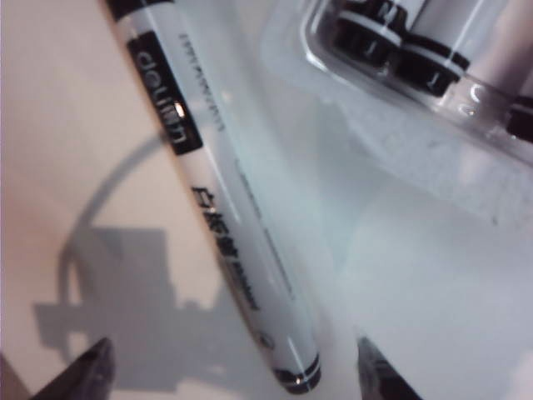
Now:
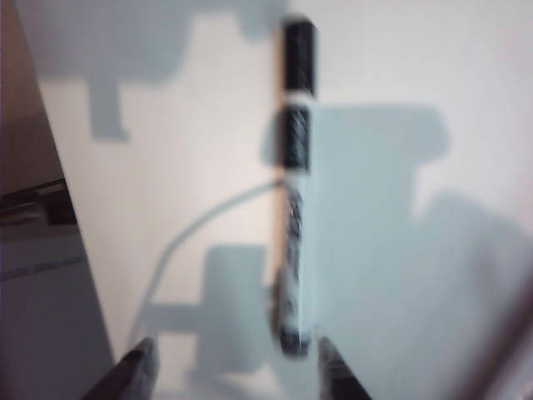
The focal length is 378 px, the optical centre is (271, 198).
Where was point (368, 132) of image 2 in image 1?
out of view
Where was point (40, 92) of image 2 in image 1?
out of view
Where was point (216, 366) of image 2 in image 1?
out of view
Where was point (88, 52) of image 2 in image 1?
out of view
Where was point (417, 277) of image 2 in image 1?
out of view
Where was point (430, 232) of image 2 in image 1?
out of view
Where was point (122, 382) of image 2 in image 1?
on the gripper
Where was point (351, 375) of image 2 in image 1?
on the gripper
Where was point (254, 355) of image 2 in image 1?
out of view
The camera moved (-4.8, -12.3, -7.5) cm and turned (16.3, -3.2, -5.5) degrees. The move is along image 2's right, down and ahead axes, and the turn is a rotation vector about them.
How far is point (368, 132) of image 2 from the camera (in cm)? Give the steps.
In image 1: out of view, so can't triangulate
Depth by eye ≈ 17.5 cm
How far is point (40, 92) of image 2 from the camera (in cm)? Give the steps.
In image 1: out of view, so can't triangulate
Depth by eye ≈ 19.8 cm
